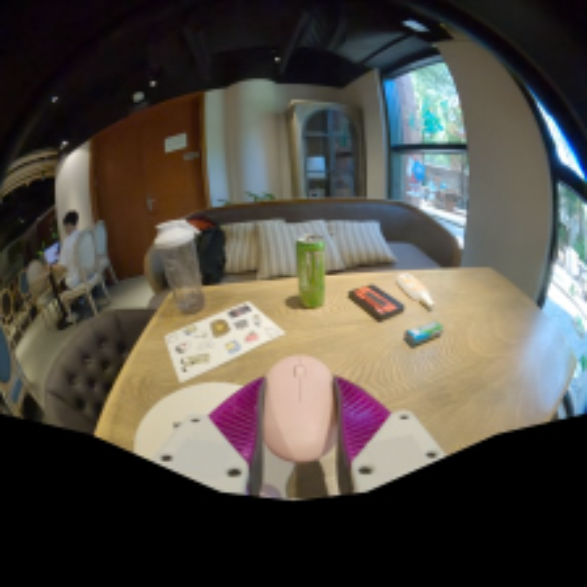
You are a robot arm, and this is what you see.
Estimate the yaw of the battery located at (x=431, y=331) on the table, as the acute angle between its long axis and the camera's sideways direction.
8°.
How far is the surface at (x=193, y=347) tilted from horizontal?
1°.
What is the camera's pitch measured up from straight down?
61°.
